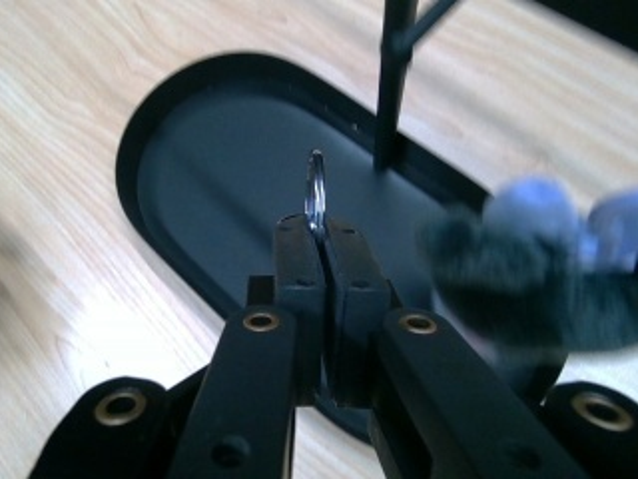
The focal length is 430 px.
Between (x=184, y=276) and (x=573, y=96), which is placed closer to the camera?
(x=184, y=276)

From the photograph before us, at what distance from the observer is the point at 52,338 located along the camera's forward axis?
276 millimetres

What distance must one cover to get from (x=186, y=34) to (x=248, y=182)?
0.148m

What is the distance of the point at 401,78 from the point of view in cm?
19.5

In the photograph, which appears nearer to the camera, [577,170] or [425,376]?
[425,376]

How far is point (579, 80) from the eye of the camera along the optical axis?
11.90 inches

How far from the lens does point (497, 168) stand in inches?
11.38

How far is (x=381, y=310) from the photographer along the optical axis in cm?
8.1

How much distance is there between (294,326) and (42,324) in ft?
0.922

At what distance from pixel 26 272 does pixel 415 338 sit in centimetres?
31.6

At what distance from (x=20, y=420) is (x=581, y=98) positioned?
1.382ft

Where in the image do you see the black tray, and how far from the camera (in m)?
(206, 170), 0.302 m

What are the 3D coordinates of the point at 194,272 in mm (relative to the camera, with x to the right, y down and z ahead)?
(-83, 22, 281)

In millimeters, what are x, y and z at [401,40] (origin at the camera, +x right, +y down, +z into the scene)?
(31, -75, 168)

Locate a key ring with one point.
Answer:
(314, 188)

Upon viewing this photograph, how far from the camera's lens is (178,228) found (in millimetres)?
291

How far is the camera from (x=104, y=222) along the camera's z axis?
299mm

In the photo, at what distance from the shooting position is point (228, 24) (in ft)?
1.122

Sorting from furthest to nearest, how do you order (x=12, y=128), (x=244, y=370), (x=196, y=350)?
(x=12, y=128) > (x=196, y=350) > (x=244, y=370)
